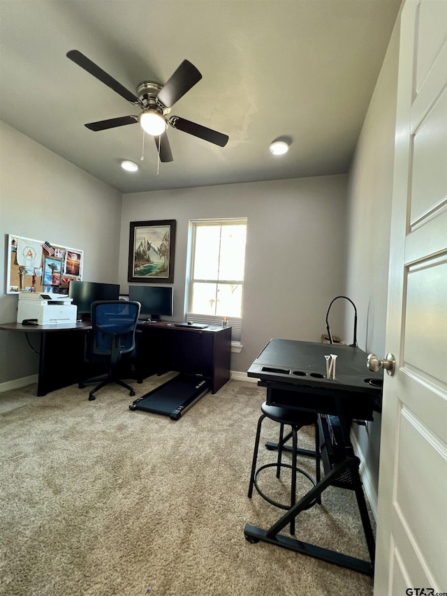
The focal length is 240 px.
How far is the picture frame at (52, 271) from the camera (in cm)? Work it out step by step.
Edge pixels: (52, 257), (50, 286)
Real size ≈ 37.7 cm
Size in pixels = √((52 − 50)² + (286 − 257)²) = 29 px
Depth = focal length × real size / size in pixels = 240 × 37.7 / 29 = 312.0 cm
